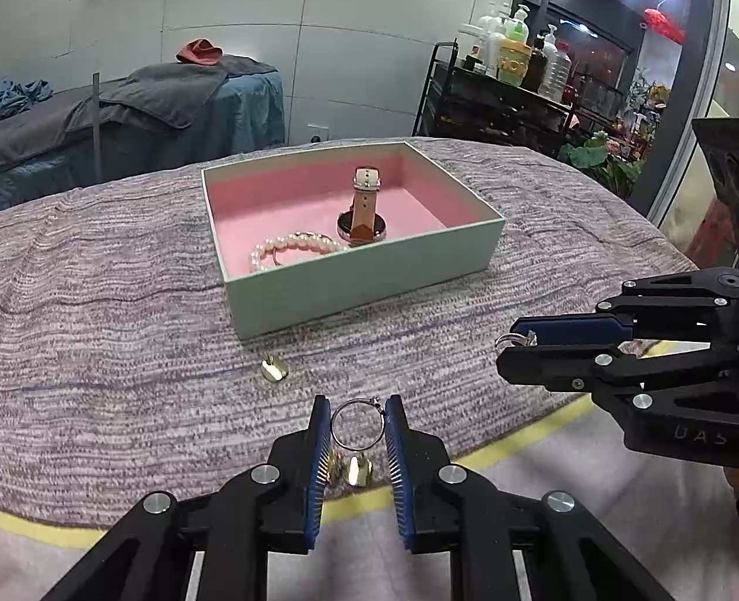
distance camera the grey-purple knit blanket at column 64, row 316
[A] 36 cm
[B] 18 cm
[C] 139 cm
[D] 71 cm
B
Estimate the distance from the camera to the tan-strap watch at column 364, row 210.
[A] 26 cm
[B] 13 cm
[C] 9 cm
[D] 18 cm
A
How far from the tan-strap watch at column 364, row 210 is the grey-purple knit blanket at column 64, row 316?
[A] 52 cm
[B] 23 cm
B
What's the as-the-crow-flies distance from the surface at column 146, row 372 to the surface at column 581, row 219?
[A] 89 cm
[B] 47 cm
B
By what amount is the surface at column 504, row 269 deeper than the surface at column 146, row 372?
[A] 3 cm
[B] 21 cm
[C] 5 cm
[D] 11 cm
D
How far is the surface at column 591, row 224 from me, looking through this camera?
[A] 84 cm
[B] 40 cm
B
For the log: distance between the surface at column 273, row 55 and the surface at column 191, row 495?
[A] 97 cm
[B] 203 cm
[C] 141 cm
C
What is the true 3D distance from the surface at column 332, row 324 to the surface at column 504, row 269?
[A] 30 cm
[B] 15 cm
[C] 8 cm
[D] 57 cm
B
